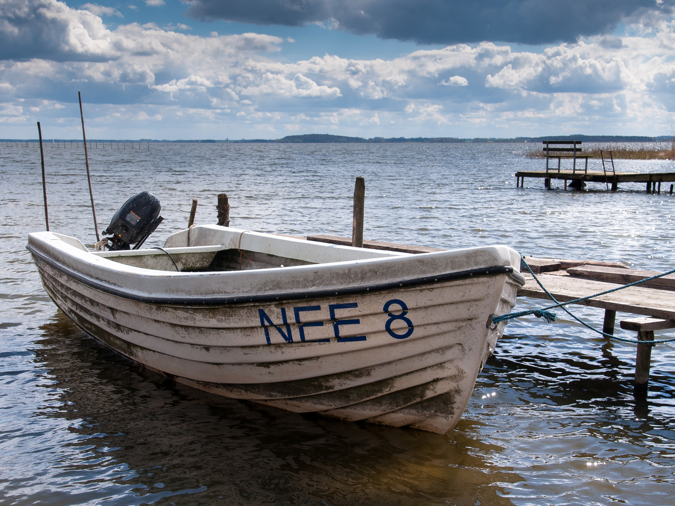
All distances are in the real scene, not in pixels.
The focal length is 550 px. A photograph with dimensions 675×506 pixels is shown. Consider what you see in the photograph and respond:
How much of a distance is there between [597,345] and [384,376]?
400 cm

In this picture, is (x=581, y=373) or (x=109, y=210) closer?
(x=581, y=373)

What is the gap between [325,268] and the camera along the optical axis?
12.7 feet

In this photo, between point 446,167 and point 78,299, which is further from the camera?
point 446,167

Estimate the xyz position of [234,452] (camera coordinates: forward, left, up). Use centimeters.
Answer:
(434, 81, -157)

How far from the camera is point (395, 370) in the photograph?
4087 mm

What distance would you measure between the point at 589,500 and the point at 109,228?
23.0 feet

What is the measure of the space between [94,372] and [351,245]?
162 inches

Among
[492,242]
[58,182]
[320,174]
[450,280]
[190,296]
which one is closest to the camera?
[450,280]

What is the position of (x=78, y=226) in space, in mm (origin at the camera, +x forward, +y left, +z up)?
(16641, 7799, 798)

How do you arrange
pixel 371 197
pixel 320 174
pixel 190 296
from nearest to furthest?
pixel 190 296
pixel 371 197
pixel 320 174

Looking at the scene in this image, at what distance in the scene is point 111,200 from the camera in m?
25.1

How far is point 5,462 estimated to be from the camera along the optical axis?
13.8 ft

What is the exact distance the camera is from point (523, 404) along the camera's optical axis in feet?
17.2

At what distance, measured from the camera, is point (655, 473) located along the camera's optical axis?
406cm

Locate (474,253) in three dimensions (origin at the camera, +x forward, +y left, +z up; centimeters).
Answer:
(356, -89, 0)

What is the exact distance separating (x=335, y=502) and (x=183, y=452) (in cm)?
136

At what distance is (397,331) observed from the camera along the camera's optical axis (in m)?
3.86

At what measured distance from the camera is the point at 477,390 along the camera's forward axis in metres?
5.56

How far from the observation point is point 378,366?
4.10m

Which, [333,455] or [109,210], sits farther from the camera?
[109,210]

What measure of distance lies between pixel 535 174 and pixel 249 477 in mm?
29021

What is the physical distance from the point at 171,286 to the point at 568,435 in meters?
3.55
